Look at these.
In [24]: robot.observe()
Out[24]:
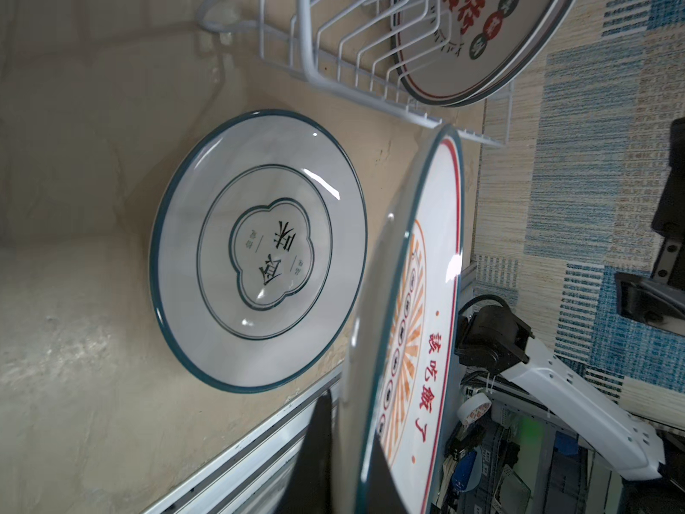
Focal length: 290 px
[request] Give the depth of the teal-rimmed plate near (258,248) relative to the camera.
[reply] 22.2 centimeters
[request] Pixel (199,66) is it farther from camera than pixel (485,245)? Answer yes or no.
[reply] no
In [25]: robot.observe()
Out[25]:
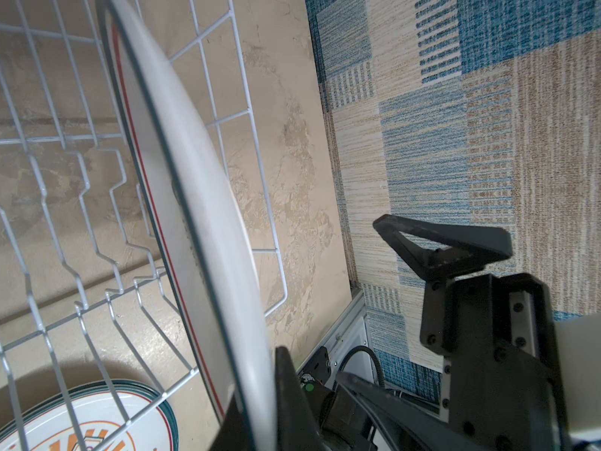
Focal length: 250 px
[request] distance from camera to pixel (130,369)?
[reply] 26.3 centimeters
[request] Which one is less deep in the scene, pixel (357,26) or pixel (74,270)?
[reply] pixel (74,270)
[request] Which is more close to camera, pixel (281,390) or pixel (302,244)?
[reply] pixel (281,390)
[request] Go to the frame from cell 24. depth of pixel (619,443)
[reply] 37.6 centimeters
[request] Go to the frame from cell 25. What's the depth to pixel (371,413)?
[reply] 15.1 centimeters
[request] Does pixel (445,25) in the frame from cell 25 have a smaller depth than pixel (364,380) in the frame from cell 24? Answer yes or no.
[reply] no
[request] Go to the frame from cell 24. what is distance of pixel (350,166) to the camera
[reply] 26.1 centimeters
